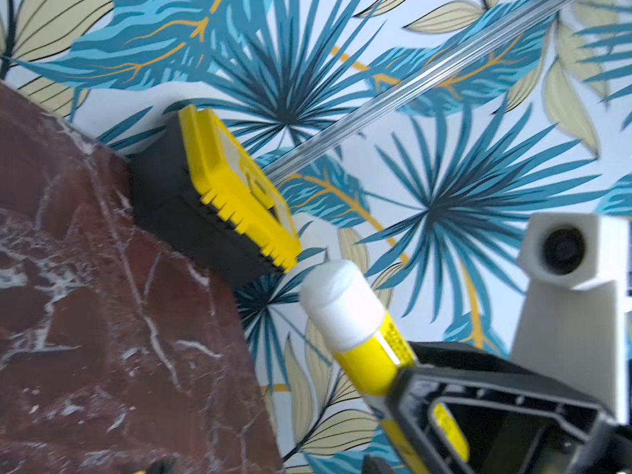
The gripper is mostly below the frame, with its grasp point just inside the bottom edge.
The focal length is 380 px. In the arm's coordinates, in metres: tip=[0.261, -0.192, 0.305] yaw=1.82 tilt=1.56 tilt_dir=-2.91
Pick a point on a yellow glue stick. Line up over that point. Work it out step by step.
Yellow glue stick: at (360, 327)
Spot straight below the gripper: left of the image
Offset right in the image ≈ 0.005 m
Offset up in the image ≈ 0.040 m
Image right, in the arm's axes = (cos(yaw), sin(yaw)) = (cos(1.82), sin(1.82)) = (-0.247, 0.969)
Image up, in the arm's axes = (-sin(yaw), cos(yaw)) = (-0.969, -0.247)
Move = offset right * image right + offset up * image up = 0.005 * (-0.247, 0.969) + 0.040 * (-0.969, -0.247) = (-0.040, -0.005) m
Target = tip + move = (0.261, -0.192) + (-0.040, -0.005) = (0.221, -0.197) m
Distance to move = sqrt((-0.040)^2 + (-0.005)^2) = 0.040 m
Lined up before moving (within 0.02 m)? 0.040 >= 0.02, so no
